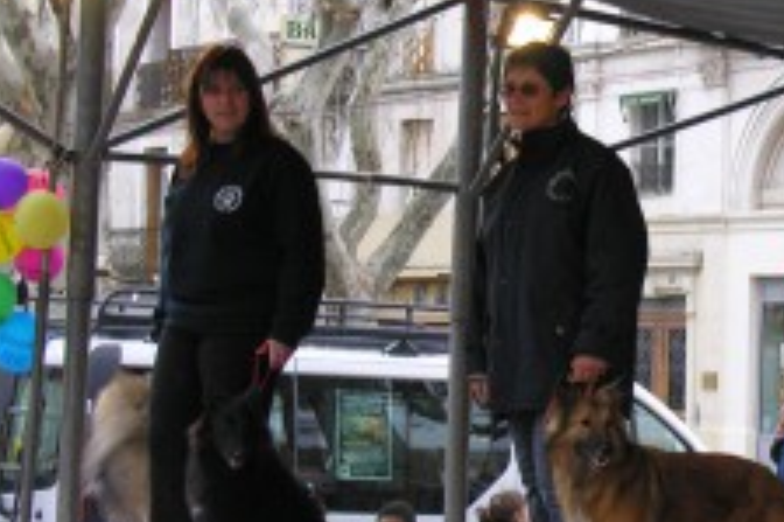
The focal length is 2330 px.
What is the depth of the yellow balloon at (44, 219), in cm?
994.5
